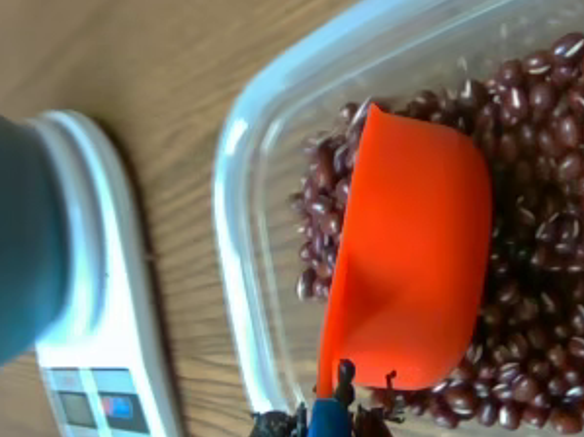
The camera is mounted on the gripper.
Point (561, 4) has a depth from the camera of 0.120 m.
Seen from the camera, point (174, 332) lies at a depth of 0.358 m.
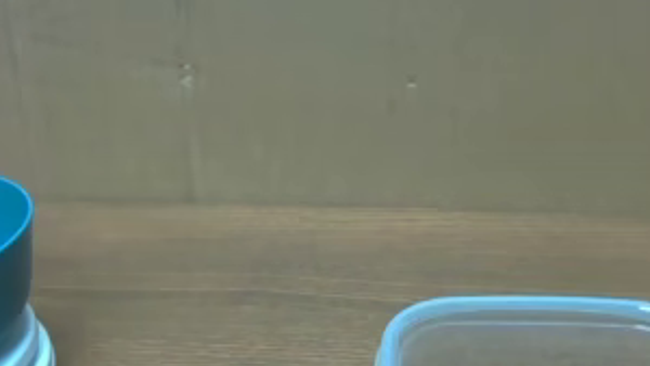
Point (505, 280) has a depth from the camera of 0.508 m.
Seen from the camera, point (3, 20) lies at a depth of 0.608 m.
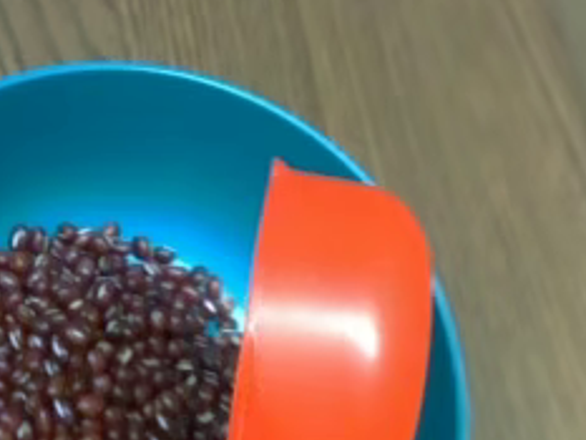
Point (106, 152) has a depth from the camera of 0.242 m.
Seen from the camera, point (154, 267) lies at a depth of 0.262 m.
